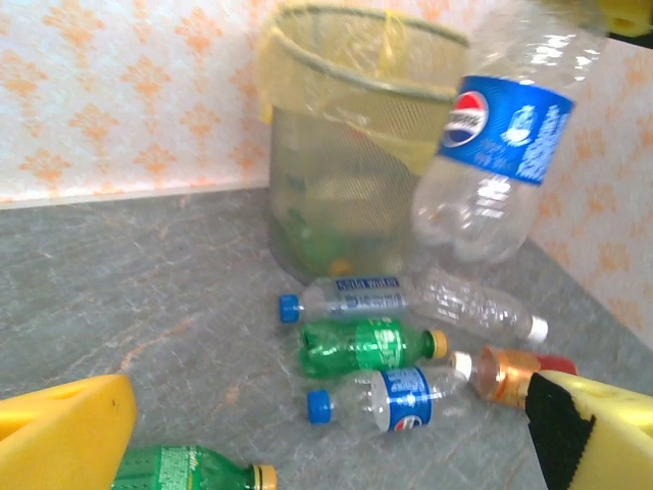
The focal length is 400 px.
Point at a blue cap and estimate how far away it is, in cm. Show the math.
Location: (318, 402)
Edge pixels: (319, 391), (319, 424)
Span in the image = 424 - 391 = 33 px
Physical span ≈ 2.9 cm
Distance from the camera = focal length × physical span / span in the image = 400 × 2.9 / 33 = 35.2 cm
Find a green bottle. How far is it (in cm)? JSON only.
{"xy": [339, 347], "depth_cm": 40.3}
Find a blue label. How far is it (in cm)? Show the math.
Location: (504, 127)
Edge pixels: (452, 110), (557, 143)
Span in the image = √((557 - 452)² + (143 - 110)²) = 110 px
Physical span ≈ 5.2 cm
Distance from the camera = focal length × physical span / span in the image = 400 × 5.2 / 110 = 18.9 cm
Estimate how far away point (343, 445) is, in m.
0.38
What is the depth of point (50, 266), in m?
0.47
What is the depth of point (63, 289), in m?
0.46
